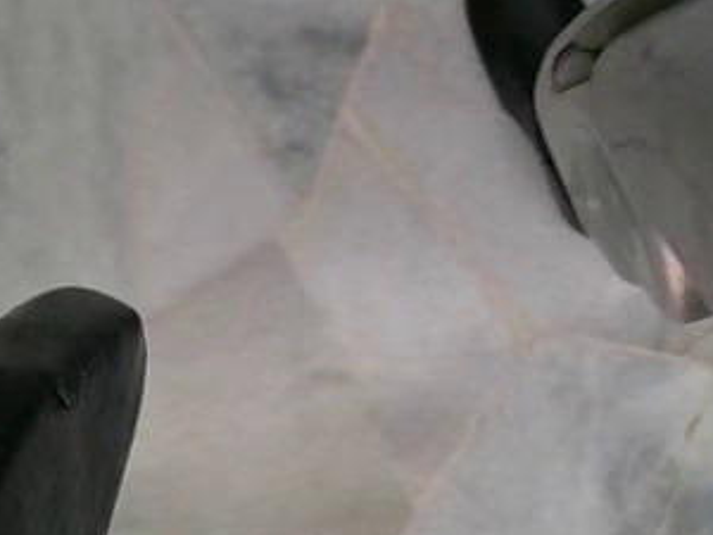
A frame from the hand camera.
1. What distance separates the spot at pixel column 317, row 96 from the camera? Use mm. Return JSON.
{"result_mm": 613}
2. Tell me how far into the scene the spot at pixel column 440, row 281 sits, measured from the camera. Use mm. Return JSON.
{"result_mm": 640}
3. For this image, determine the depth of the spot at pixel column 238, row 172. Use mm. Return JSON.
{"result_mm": 631}
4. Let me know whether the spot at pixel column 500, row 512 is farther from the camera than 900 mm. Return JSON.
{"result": false}
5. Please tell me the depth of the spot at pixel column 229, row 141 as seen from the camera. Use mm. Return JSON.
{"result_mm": 626}
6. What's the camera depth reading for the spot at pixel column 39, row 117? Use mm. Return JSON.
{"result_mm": 633}
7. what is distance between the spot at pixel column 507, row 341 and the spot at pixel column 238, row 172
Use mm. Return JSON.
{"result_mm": 211}
